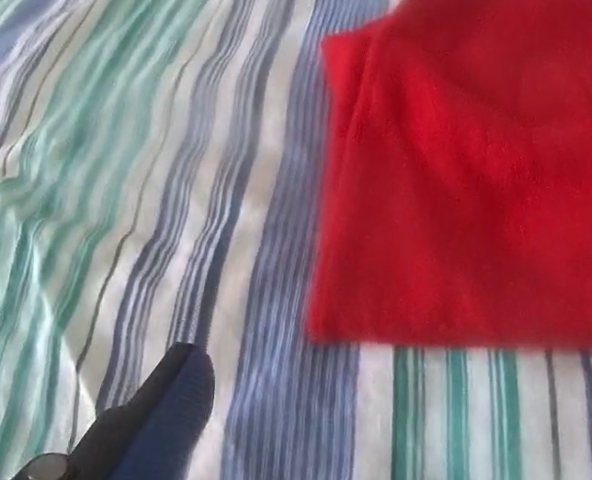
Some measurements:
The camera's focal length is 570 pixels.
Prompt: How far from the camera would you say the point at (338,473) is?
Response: It's about 19.9 cm away.

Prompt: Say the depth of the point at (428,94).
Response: It's about 26.8 cm away.

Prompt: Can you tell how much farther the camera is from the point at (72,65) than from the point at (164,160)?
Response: Just about 7.0 cm.

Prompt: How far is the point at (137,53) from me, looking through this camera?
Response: Close to 36.2 cm.

